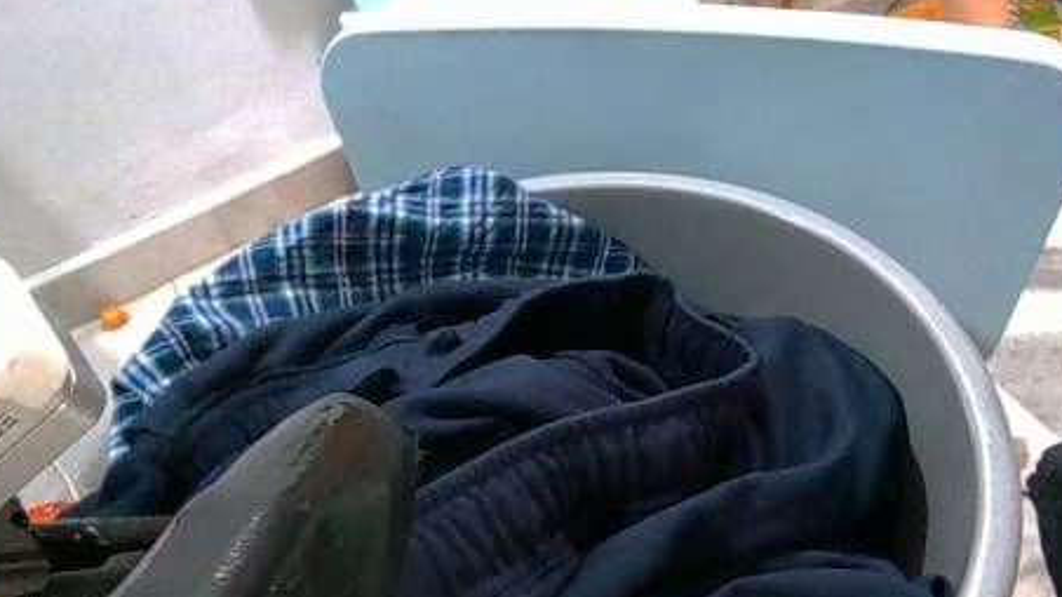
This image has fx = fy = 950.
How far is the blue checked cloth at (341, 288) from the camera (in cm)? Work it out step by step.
Actual span ≈ 20.6 cm
Edge pixels: (119, 371), (555, 209)
Span in the image = √((555 − 119)² + (371 − 209)²) = 465 px
Distance = focal length × actual span / span in the image = 950 × 20.6 / 465 = 42.1 cm
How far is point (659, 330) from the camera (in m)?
0.40
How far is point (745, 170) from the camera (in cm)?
48.4
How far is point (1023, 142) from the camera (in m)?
0.44
